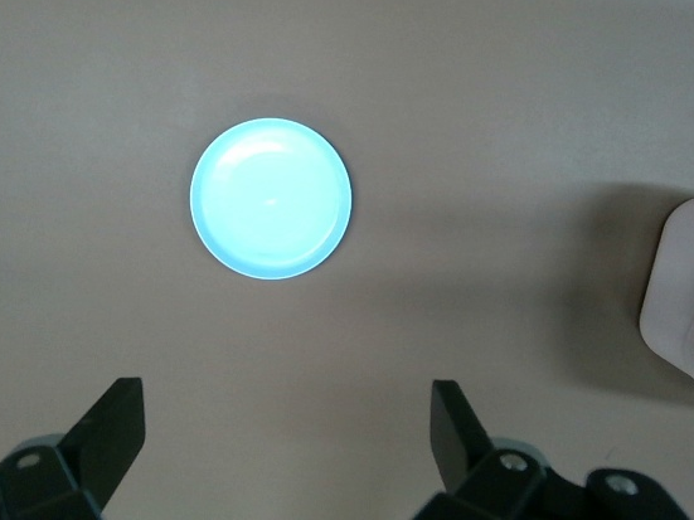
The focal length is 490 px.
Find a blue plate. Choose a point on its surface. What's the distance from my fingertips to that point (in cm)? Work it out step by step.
Where the fingertips would meet: pixel (287, 407), depth ~ 16.4 cm
Blue plate: pixel (271, 198), depth ~ 57.6 cm
Forward = object depth - fingertip depth = 57.6 - 16.4 = 41.2 cm
Right of the fingertips ~ -4.4 cm
Down from the fingertips ~ -9.2 cm
Total distance = sqrt(forward**2 + right**2 + down**2) = sqrt(41.2**2 + (-4.4)**2 + (-9.2)**2) = 42.4 cm
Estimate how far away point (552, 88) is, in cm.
56.2
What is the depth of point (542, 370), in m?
0.597
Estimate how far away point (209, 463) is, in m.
0.618
